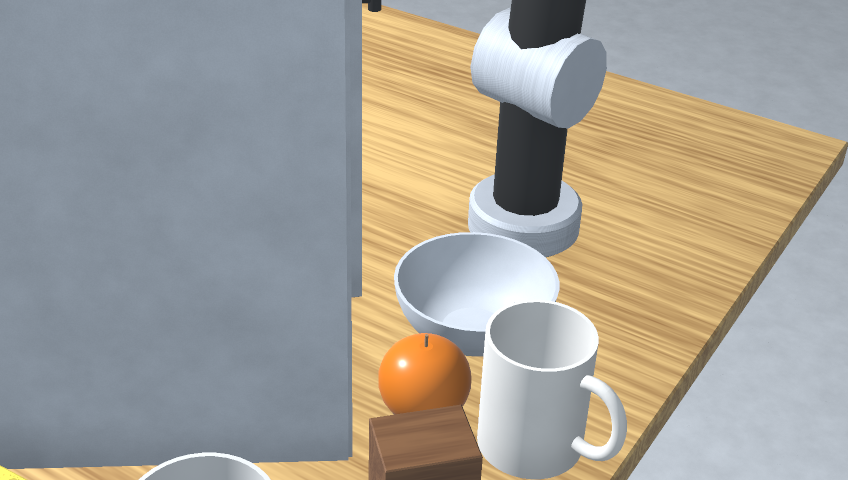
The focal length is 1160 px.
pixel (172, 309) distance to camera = 74 centimetres.
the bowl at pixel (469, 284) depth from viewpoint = 98 centimetres.
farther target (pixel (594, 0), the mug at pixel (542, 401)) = Pixel (594, 0).
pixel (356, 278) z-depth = 97 centimetres.
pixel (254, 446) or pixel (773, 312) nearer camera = Pixel (254, 446).
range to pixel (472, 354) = 90 centimetres.
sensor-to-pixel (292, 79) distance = 65 centimetres.
